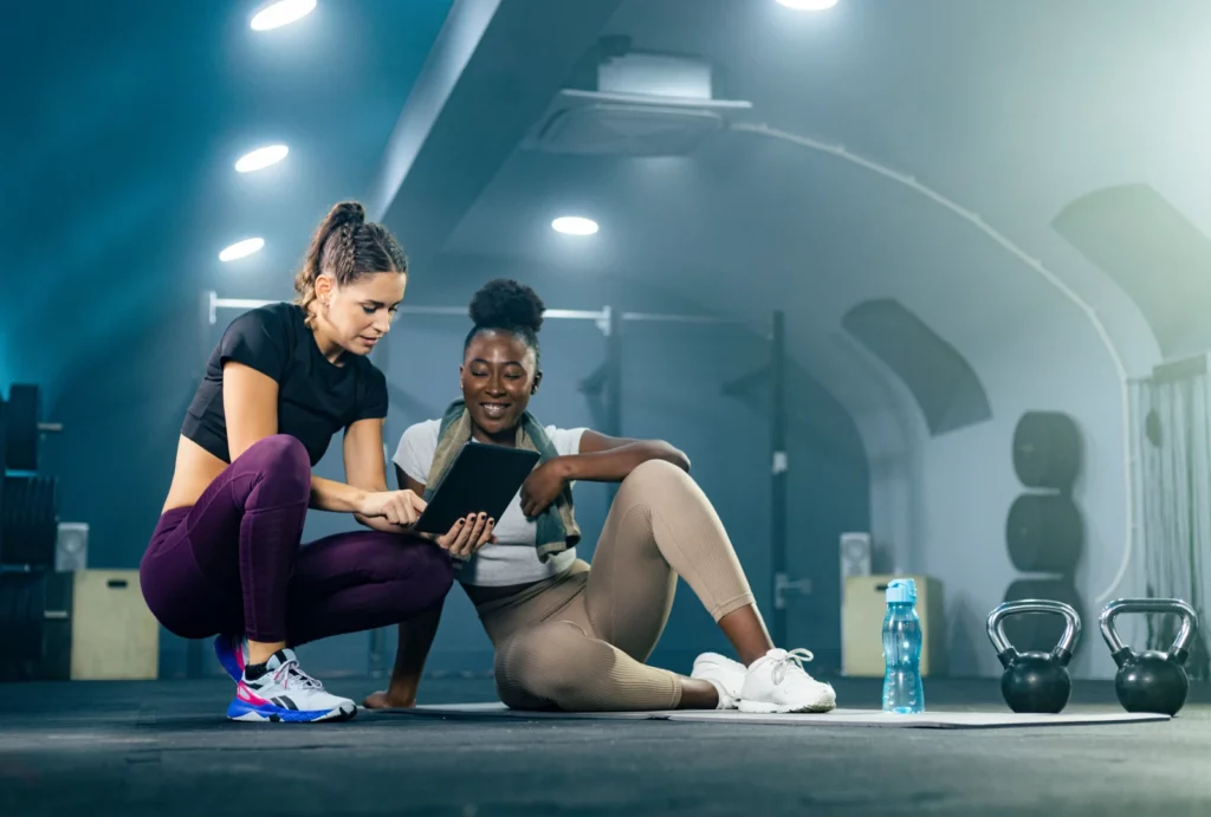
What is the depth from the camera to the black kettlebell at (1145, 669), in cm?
274.4
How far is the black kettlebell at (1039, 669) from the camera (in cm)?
269.3
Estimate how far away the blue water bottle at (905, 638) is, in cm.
277.3
